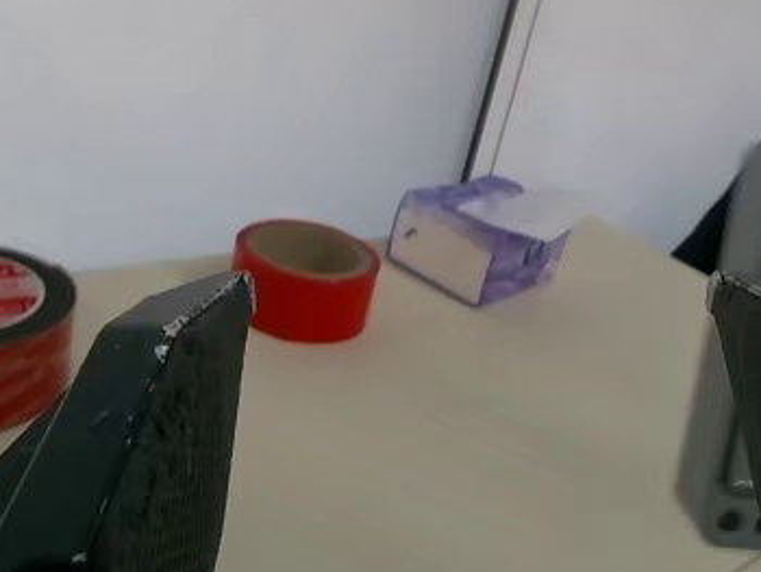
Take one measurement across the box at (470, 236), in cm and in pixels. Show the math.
True size ~ 14.4 cm
Edge pixels: (395, 219), (560, 258)
Size in pixels = sqrt((560 - 395)**2 + (258 - 219)**2) = 170 px
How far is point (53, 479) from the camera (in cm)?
6.2
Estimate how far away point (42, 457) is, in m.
0.06
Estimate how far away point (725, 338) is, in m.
0.10
